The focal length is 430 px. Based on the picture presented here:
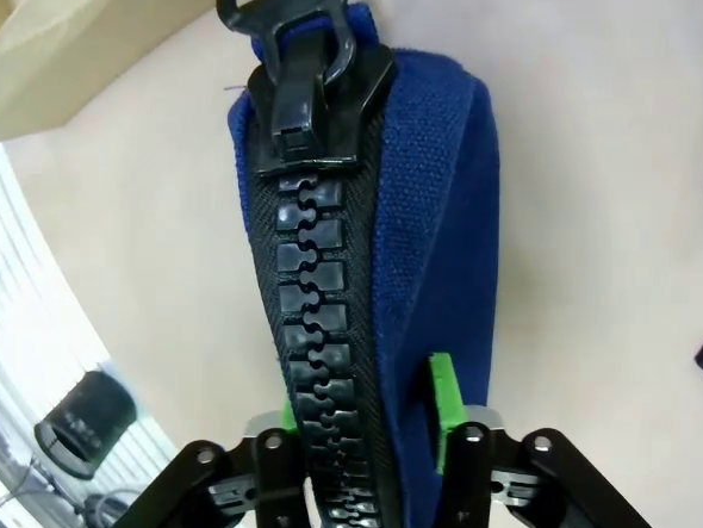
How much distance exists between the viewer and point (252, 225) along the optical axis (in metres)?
0.09

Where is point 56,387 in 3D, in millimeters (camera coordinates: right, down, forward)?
(-375, 155, 446)

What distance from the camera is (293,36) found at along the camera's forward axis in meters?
0.09

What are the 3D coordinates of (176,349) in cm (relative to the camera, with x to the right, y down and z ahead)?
(-9.0, 4.4, 20.9)

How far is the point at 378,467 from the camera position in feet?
0.32

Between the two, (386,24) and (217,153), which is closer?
(386,24)

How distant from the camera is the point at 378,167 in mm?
87

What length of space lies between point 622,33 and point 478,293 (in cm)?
11.8

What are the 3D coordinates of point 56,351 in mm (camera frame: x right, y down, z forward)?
(-347, 100, 422)

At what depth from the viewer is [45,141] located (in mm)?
177

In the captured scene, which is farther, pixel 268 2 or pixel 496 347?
pixel 496 347

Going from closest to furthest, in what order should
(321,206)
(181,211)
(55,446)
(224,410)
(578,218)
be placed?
(321,206), (578,218), (181,211), (224,410), (55,446)

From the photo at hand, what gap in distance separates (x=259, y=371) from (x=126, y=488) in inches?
18.65

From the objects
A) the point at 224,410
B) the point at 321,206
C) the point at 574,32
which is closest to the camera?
the point at 321,206

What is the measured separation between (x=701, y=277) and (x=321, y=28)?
19.2 cm

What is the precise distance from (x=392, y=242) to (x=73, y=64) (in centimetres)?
13.1

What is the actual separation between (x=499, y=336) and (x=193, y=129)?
0.16m

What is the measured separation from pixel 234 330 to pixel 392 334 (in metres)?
0.12

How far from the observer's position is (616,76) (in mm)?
135

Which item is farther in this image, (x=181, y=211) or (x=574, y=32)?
(x=181, y=211)

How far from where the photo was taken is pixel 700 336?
0.17 meters

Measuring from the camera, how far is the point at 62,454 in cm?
35.7

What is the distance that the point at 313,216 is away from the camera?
8.7 cm
